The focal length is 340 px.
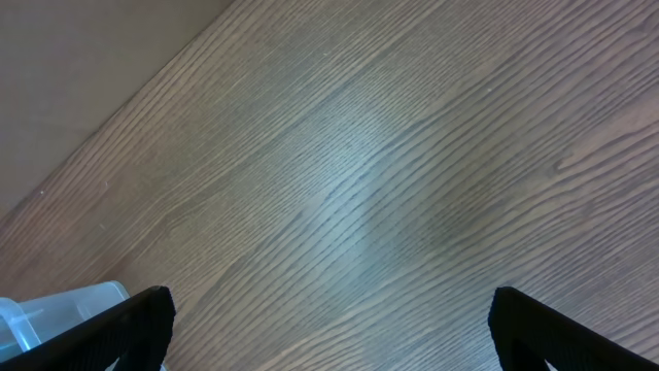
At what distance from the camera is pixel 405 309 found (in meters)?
0.37

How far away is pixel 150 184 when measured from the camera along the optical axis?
43.0 centimetres

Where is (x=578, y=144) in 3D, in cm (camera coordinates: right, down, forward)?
(25.1, -3.9, 32.9)

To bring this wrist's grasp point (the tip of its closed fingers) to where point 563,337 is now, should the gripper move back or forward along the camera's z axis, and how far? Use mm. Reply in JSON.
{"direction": "back", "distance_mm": 29}

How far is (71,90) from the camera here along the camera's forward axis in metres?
0.37

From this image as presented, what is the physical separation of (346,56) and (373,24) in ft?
0.15

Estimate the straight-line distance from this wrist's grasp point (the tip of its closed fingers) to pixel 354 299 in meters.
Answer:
0.30

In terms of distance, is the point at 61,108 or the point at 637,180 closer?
the point at 637,180

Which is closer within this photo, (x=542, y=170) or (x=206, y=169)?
(x=542, y=170)

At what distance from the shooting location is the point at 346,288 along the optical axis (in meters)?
0.38

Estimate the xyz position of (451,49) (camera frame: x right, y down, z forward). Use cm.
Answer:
(13.3, -14.3, 35.3)

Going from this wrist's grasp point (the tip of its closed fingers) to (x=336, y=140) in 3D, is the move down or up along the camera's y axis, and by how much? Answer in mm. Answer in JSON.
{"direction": "up", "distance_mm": 84}

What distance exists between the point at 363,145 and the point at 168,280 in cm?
30.1

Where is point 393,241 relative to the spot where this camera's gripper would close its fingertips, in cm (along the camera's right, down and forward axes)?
(7.4, 2.8, 27.3)

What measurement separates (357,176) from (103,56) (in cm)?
30.4

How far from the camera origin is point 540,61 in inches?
13.22

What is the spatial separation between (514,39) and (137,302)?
1.297 feet

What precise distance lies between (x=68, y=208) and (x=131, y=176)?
111mm

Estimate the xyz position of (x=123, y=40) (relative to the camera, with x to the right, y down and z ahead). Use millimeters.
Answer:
(-218, -154, 355)

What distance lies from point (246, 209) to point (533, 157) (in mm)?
320

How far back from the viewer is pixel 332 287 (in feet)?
1.25

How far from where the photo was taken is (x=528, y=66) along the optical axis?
338 millimetres

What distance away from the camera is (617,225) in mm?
323

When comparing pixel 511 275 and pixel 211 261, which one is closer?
pixel 511 275

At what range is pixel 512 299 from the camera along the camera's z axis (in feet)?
0.28
